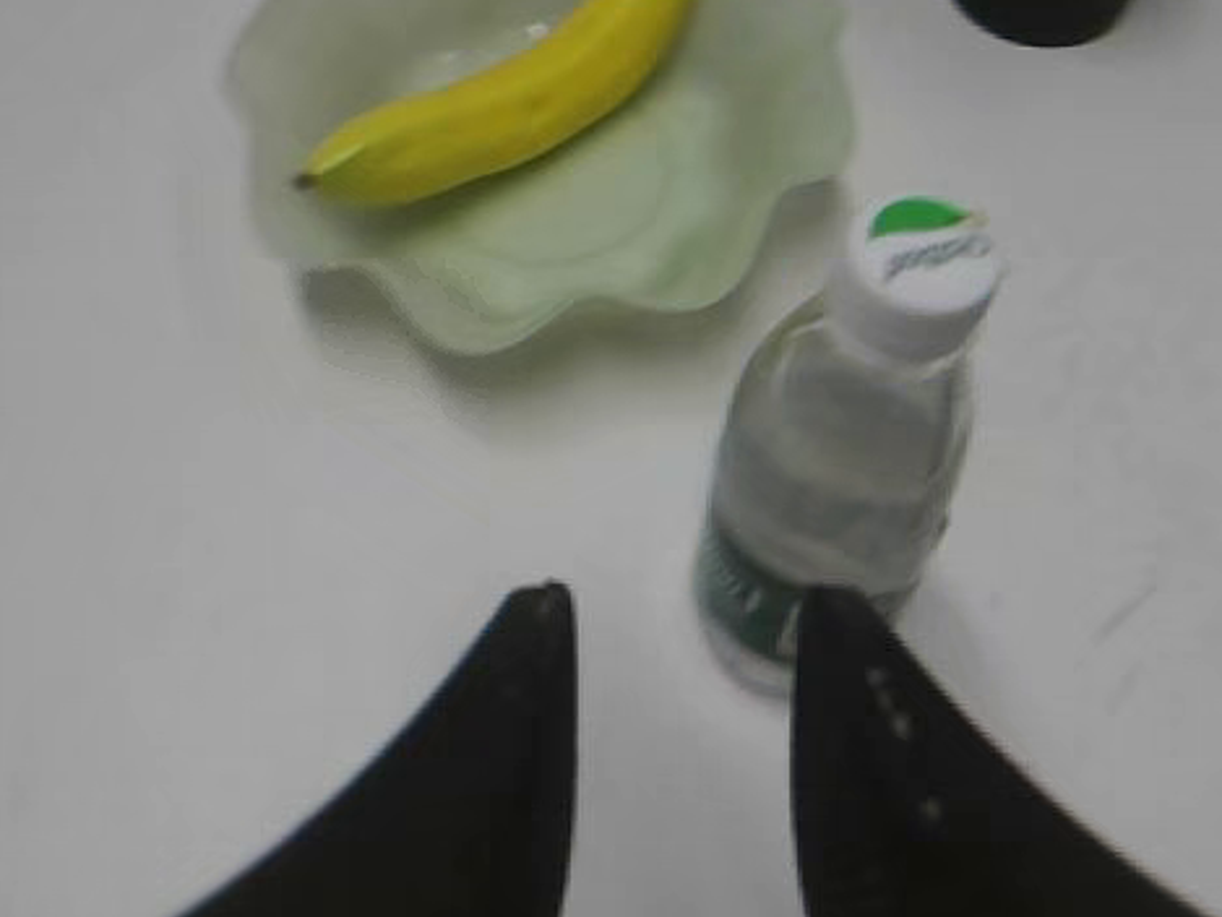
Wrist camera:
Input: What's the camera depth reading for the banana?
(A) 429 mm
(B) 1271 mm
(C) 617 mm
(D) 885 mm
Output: (A)
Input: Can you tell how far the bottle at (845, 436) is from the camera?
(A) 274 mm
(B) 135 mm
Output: (A)
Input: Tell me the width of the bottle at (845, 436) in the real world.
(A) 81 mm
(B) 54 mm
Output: (B)
